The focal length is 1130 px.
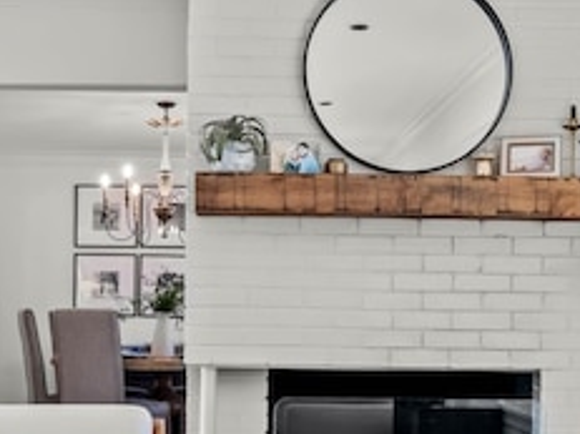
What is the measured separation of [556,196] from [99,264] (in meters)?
5.26

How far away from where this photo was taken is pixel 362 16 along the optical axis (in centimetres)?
410

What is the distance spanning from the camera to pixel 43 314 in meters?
8.53

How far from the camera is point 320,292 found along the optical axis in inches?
157

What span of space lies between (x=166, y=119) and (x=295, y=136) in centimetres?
297

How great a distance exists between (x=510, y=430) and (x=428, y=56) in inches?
53.4

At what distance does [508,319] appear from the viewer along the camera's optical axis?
4.01 meters

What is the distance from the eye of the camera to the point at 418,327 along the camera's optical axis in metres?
3.99

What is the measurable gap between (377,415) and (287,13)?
4.77ft

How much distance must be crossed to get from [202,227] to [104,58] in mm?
1107

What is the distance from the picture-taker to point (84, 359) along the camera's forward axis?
604cm

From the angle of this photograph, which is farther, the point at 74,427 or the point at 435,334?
the point at 435,334

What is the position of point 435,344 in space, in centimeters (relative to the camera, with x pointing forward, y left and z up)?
(399, -51, -45)

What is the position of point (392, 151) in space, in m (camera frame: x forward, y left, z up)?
(4.06, -0.36, 0.22)

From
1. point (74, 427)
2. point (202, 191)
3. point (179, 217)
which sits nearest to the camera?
point (74, 427)

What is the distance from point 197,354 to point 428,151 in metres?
1.08

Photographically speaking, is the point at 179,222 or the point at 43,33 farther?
the point at 179,222

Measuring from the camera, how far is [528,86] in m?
4.12

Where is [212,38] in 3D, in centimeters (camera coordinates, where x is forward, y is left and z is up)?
(406, 28, 62)

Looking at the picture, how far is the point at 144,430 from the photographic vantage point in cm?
279

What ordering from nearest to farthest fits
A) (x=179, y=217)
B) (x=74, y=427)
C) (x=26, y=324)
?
(x=74, y=427), (x=26, y=324), (x=179, y=217)

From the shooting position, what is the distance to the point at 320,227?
399 centimetres

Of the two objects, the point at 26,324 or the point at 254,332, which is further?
the point at 26,324
